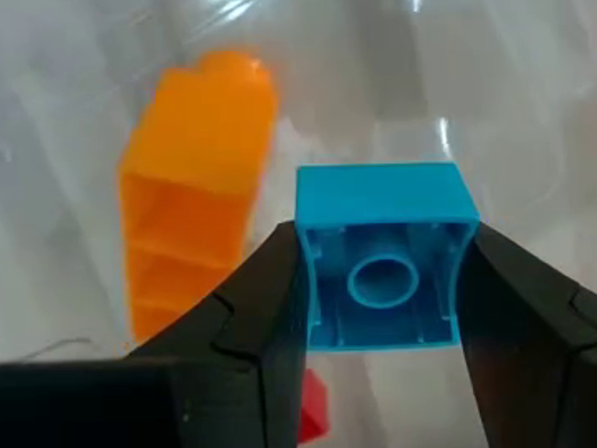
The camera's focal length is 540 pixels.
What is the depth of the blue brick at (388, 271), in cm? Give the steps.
Physical size ~ 3.5 cm
Opposite edges: (385, 163), (391, 350)
Size in pixels = sqrt((391 - 385)**2 + (350 - 163)**2) = 187 px
Depth = focal length * physical size / size in pixels = 540 * 3.5 / 187 = 10.1 cm
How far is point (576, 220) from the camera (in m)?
0.200
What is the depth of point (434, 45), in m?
0.178
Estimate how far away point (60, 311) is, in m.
0.206
